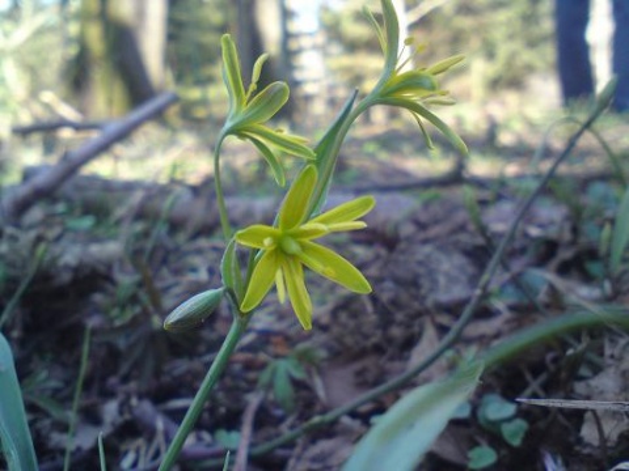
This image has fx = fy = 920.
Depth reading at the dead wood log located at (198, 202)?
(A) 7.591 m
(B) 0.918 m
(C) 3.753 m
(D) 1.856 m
B
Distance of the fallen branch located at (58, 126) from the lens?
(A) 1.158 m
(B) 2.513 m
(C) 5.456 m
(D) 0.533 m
A
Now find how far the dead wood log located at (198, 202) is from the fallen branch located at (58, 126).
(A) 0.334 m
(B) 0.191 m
A
